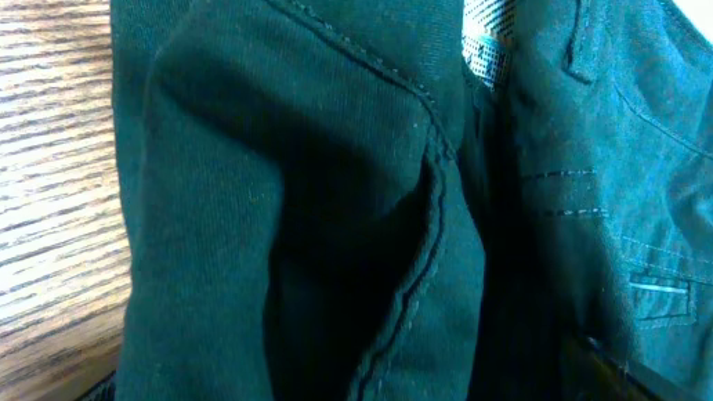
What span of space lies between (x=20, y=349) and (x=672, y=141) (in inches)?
8.99

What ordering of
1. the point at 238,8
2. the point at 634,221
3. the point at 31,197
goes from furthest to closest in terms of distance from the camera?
the point at 634,221 > the point at 31,197 > the point at 238,8

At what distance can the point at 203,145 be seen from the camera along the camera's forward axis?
0.07 metres

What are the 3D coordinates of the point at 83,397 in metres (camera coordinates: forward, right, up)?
(0.067, -0.040, -0.029)

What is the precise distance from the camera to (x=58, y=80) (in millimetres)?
90

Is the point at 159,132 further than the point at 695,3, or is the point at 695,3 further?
the point at 695,3

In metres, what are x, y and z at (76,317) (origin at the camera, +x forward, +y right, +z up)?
(0.092, -0.056, -0.023)

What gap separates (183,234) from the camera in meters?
0.07

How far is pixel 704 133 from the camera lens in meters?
0.19

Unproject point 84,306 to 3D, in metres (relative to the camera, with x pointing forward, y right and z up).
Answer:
(0.092, -0.055, -0.021)

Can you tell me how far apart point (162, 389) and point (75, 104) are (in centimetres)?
6.1

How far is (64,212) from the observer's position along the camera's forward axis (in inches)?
3.56

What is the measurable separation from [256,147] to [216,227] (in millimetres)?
14

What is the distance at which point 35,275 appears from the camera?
0.288 ft

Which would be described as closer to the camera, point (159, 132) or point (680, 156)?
point (159, 132)

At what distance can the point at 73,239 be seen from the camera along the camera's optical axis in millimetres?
91

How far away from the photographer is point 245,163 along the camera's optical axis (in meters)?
0.07

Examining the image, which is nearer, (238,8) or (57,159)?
(238,8)

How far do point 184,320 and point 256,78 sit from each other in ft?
0.12

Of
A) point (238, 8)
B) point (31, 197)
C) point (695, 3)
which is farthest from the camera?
point (695, 3)

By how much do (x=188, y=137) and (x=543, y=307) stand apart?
0.253ft

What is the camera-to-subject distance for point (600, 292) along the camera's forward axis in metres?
0.08

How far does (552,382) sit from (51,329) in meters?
0.10
